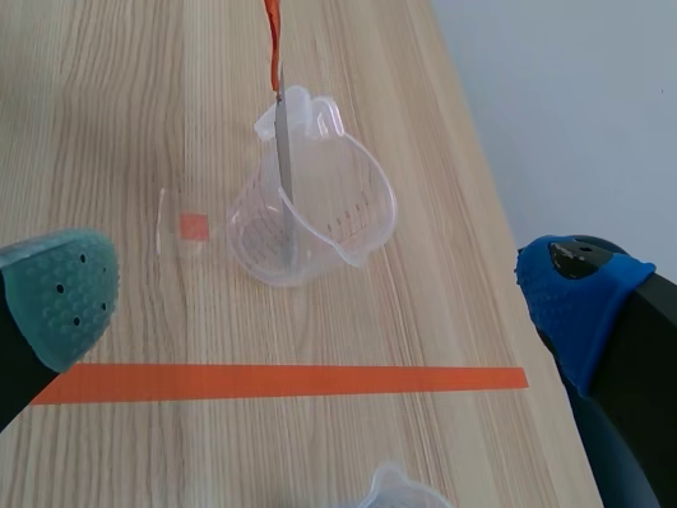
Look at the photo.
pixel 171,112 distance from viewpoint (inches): 14.5
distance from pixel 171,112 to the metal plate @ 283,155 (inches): 4.9
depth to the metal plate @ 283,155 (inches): 11.6
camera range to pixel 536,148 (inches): 40.6
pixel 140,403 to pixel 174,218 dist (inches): 4.7
